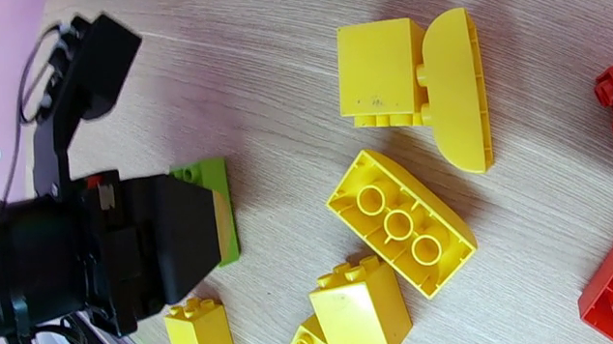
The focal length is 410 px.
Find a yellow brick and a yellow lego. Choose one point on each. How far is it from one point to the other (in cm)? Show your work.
Yellow brick: at (358, 303), depth ≈ 17.9 cm
Yellow lego: at (388, 207), depth ≈ 17.5 cm
Gap in the image plane ≈ 4.4 cm
Depth gap = 17.9 − 17.5 = 0.4 cm
Distance = √(gap in the image plane² + depth gap²) = √(4.4² + 0.4²) = 4.4 cm
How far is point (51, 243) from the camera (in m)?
0.130
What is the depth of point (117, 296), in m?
0.138
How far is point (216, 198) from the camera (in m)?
0.199
